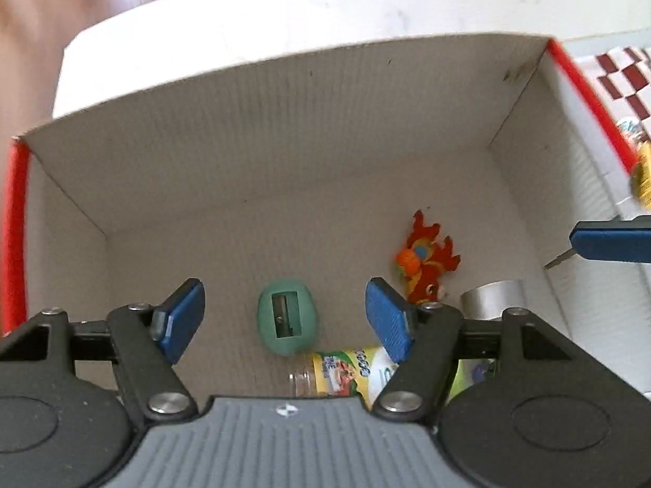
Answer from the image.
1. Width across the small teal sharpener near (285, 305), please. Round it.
Best guess: 3 centimeters.
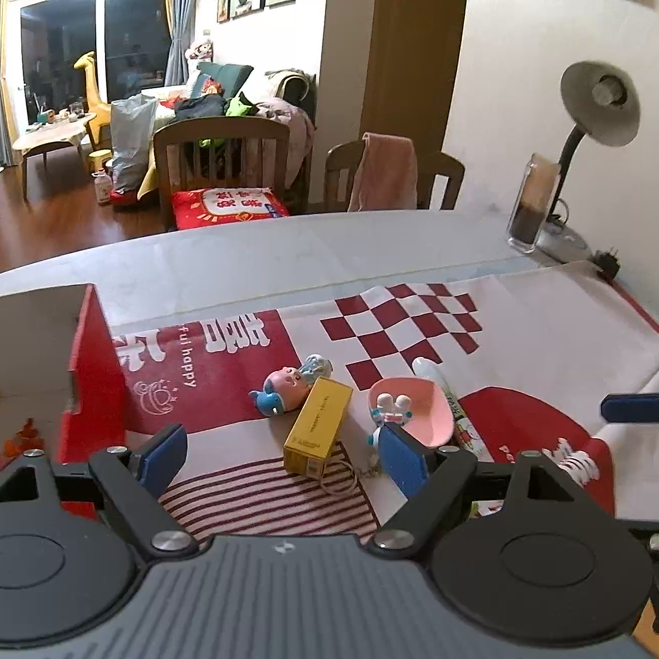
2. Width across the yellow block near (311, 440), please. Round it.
Best guess: 3 centimeters.
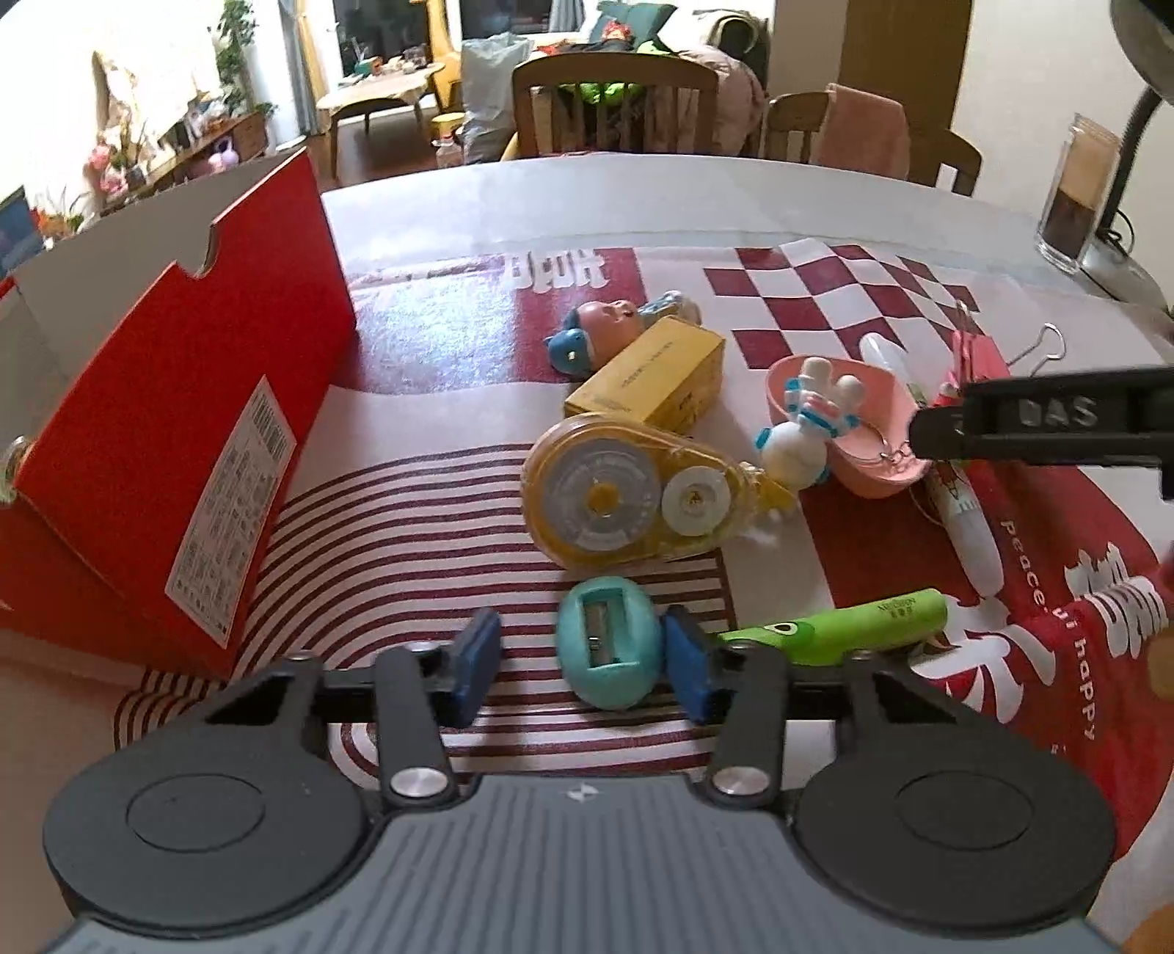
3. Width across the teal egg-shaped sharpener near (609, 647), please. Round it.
Best guess: 3 centimeters.
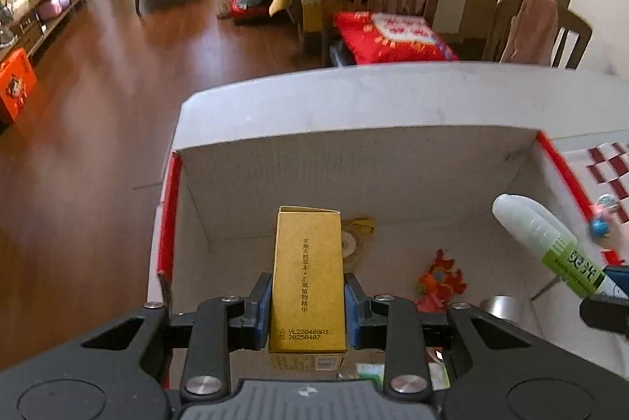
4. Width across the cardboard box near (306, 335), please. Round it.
Best guess: 3 centimeters.
